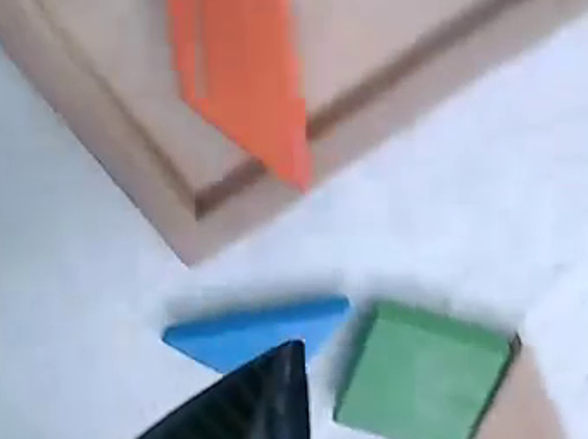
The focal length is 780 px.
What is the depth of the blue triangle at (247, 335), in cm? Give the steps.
Actual size: about 4.4 cm
Edges: (174, 348), (346, 320)
Size in the image = sqrt((346 - 174)^2 + (348 - 320)^2) = 174 px
Depth = focal length * actual size / size in the image = 780 * 4.4 / 174 = 19.7 cm
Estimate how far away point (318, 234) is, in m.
0.193
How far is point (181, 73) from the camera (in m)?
0.175
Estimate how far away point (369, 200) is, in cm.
19.0
